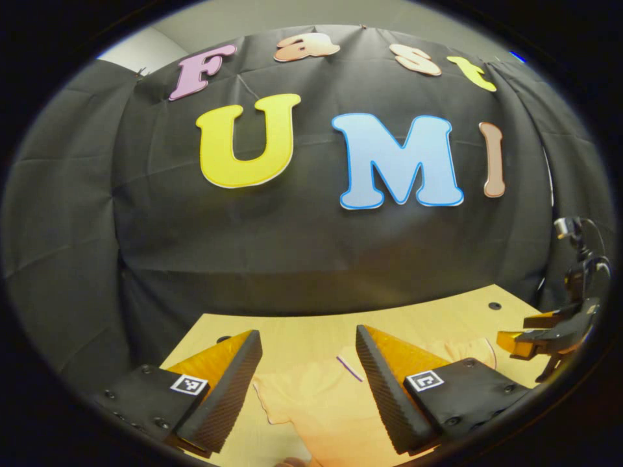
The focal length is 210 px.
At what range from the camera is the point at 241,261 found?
611 millimetres

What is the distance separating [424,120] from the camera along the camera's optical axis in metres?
0.535

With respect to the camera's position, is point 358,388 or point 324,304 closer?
point 358,388

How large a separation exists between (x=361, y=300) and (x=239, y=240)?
1.469 ft

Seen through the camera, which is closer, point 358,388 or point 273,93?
point 358,388

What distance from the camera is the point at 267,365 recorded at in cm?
39.5

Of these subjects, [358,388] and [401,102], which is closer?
[358,388]

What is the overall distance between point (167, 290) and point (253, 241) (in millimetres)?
437

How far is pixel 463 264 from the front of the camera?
0.608 metres

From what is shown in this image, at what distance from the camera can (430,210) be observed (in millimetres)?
585

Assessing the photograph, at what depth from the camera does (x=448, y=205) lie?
22.76 inches

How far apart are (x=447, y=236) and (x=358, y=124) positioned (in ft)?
1.658

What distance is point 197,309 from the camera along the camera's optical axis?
636mm

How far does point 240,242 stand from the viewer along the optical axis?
1.989ft

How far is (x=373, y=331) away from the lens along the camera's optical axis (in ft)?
0.429

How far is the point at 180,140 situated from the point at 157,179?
7.35 inches

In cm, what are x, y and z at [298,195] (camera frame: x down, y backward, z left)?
(-12.6, -59.5, 3.8)

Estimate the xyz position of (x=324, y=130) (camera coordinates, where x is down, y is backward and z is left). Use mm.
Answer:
(-373, -583, -42)

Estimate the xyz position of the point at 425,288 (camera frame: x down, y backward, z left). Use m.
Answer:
(0.216, -0.629, -0.402)

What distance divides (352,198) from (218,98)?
676mm

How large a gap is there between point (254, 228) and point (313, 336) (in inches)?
15.63
